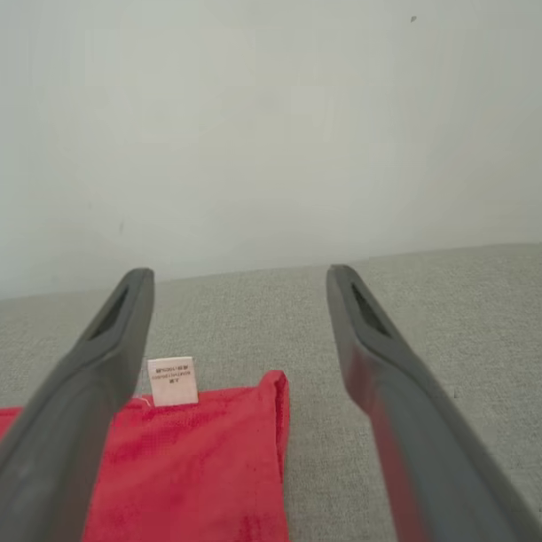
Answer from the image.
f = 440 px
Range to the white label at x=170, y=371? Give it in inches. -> Around 9.9 in.
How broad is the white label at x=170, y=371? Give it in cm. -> Approximately 2.6 cm.
